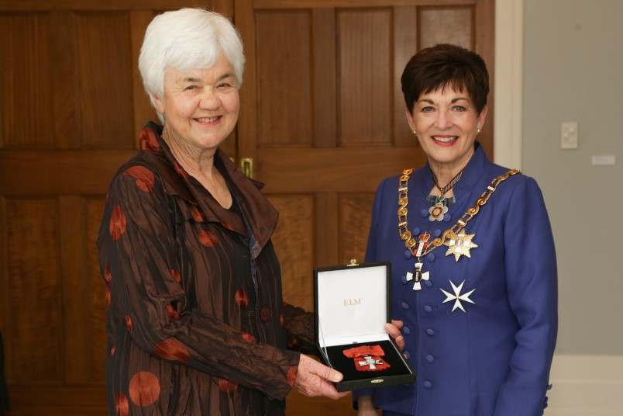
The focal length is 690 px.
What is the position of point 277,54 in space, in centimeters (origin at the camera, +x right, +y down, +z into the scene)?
(-16, -74, 333)

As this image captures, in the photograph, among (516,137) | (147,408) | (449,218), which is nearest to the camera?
(147,408)

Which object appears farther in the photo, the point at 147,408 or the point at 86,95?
the point at 86,95

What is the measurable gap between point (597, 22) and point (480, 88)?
181 cm

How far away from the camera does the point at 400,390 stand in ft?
5.66

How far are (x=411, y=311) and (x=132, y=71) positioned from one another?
7.21ft

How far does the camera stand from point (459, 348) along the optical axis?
1625 millimetres

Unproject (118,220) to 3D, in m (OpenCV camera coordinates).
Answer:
(-0.39, 0.03, 1.40)

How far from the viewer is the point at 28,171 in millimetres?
3402

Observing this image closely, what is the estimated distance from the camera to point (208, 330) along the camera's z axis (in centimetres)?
141

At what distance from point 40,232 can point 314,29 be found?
1672 millimetres

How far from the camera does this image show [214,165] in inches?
68.6

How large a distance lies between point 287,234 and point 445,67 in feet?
6.07

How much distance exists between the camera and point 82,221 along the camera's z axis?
3.42 metres

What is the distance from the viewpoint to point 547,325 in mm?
1552

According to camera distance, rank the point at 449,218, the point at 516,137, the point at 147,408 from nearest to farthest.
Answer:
the point at 147,408, the point at 449,218, the point at 516,137

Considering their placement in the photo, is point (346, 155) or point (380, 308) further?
point (346, 155)

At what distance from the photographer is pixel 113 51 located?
336 cm

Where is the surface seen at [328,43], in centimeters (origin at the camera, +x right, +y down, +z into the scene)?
(8, -78, 330)

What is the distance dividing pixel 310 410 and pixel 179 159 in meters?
2.17

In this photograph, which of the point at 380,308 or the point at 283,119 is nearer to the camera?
the point at 380,308

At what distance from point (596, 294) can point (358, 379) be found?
7.25 ft

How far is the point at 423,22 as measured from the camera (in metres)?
3.27
